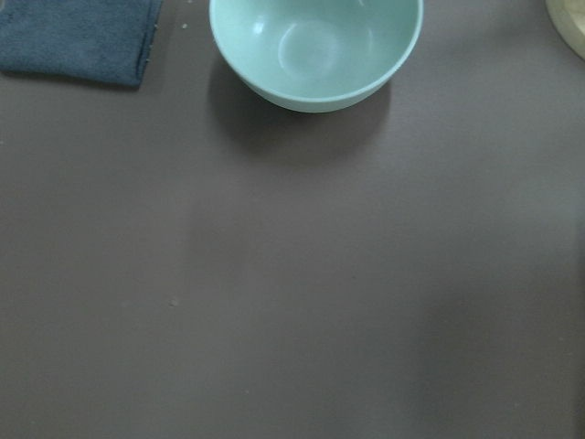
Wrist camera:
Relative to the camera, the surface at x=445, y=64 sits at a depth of 31.6 cm.
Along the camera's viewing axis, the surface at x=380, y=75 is 27.0 cm out.
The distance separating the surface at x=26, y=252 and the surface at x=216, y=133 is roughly 16.1 cm.
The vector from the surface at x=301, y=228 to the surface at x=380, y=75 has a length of 11.4 cm.
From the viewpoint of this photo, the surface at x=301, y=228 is 29.8 cm away.
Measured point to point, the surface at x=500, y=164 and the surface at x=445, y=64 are 8.5 cm apart.
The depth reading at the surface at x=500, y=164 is 30.0 cm.
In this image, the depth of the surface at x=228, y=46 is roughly 27.4 cm.
